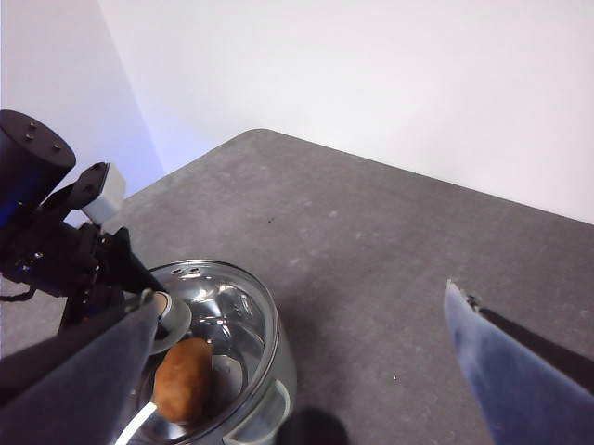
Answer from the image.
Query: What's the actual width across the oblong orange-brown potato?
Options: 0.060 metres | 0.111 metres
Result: 0.060 metres
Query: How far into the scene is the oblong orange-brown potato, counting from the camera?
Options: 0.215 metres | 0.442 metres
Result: 0.442 metres
